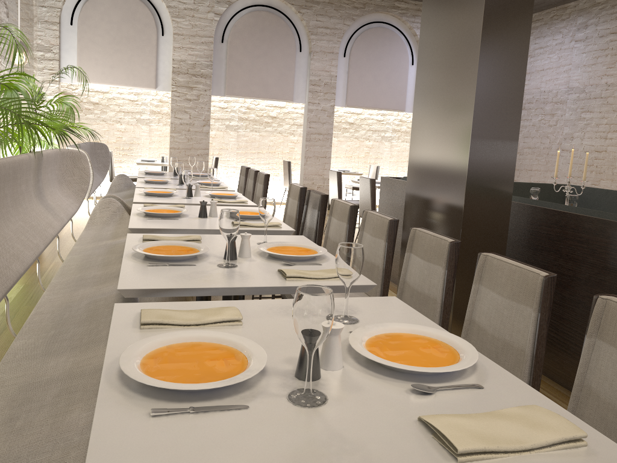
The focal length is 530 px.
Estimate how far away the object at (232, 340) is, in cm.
119.2
